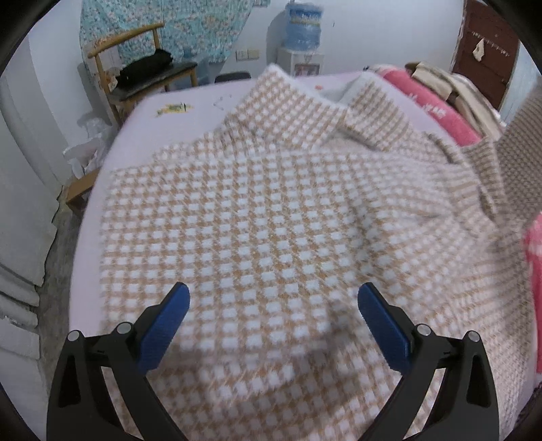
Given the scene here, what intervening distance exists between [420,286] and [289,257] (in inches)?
3.69

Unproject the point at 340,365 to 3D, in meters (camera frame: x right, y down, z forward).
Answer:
(0.041, 0.080, 0.098)

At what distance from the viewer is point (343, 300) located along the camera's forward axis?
0.393 ft

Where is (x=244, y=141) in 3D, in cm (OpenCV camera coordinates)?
(-2.6, -8.5, 19.3)

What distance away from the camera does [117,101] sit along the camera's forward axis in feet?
1.875

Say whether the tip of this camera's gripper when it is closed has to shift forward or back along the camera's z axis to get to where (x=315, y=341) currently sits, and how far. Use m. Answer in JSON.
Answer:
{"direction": "back", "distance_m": 0.024}

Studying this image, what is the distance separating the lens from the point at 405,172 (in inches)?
6.66

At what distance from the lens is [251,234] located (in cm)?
14.3

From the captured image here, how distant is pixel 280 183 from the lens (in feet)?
0.531

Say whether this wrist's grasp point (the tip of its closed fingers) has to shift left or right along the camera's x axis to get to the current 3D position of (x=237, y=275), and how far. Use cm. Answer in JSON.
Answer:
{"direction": "left", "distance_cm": 2.1}

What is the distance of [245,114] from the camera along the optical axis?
0.197 m

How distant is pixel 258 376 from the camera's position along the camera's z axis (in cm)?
9.6

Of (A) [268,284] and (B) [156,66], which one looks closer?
(A) [268,284]

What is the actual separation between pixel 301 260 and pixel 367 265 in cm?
4.6

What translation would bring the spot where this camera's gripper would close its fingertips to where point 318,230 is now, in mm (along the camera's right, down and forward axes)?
(34, -33, 14)

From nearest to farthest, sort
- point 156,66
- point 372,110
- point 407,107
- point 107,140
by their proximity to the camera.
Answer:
1. point 372,110
2. point 407,107
3. point 156,66
4. point 107,140

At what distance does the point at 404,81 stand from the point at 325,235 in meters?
0.508

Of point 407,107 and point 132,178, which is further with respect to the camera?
point 407,107

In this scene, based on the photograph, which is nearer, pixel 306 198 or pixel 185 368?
pixel 185 368

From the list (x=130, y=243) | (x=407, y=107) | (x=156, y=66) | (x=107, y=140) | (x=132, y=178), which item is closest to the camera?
(x=130, y=243)

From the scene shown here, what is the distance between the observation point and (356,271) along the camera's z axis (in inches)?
5.07

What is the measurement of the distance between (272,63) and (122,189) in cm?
164.1

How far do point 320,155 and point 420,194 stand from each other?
100 mm

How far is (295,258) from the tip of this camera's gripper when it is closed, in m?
0.023

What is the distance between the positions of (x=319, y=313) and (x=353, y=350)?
1.28 inches

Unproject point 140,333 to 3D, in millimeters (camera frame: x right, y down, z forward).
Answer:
(-51, 41, 62)

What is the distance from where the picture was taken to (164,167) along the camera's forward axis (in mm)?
169
